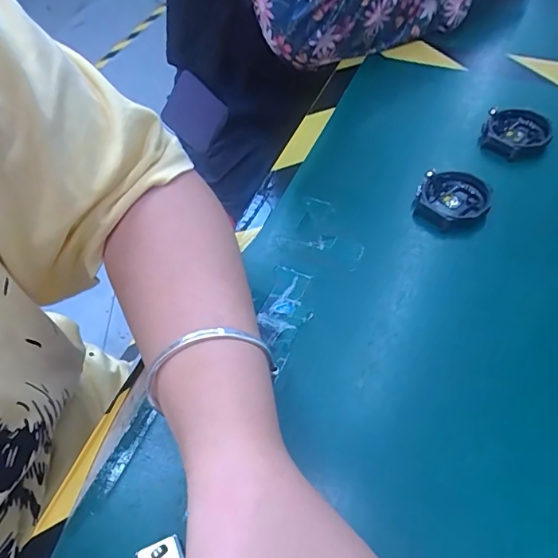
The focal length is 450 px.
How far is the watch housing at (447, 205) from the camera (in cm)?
32.4
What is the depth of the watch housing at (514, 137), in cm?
35.9
